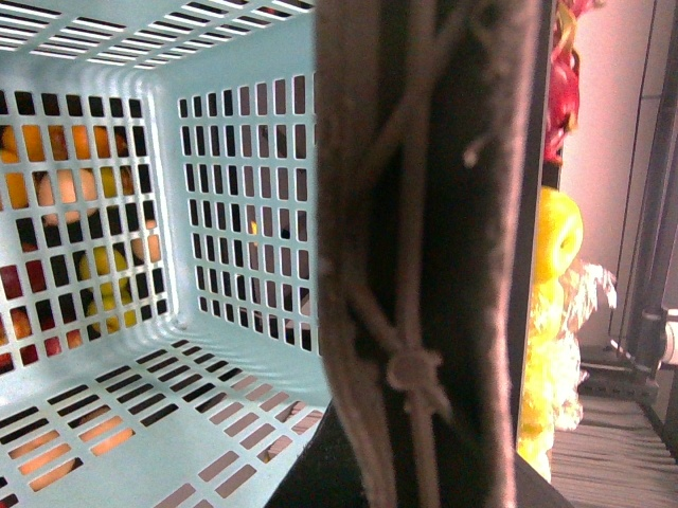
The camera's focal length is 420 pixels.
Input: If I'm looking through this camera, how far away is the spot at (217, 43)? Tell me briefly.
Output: It's roughly 0.266m from the lens.
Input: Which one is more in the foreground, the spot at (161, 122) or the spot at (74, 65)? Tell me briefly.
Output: I'd say the spot at (74, 65).
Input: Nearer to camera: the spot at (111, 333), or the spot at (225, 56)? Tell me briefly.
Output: It's the spot at (225, 56).
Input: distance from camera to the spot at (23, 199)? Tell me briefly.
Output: About 0.257m from the camera.
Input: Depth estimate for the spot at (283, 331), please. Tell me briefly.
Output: 0.320m.
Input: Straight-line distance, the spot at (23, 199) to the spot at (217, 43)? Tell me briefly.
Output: Approximately 0.154m.
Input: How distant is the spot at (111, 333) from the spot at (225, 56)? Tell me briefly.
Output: Around 0.218m, point to point.
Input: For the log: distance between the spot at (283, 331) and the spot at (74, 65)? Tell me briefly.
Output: approx 0.226m
